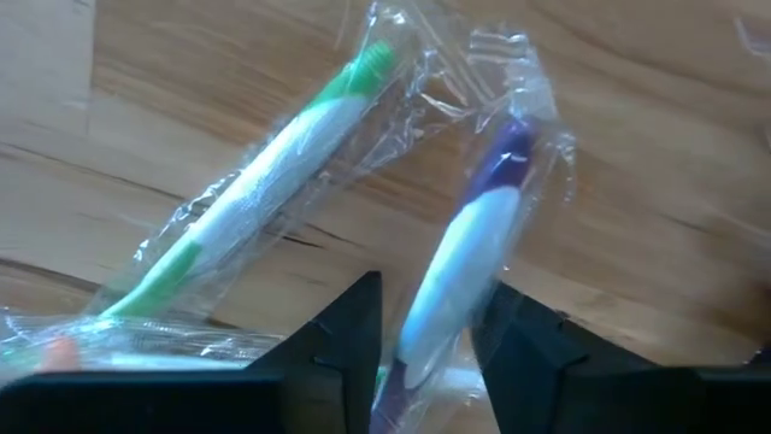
1. If a wipe transition reveals the image starting from the right edge, is the gripper revealed after or before the green-and-white brush at (259, 181)?
before
2. Which way would you flick the green-and-white brush at (259, 181), right or left from the camera's view, to shrink its gap to the purple-and-white brush at (464, 258)?
right
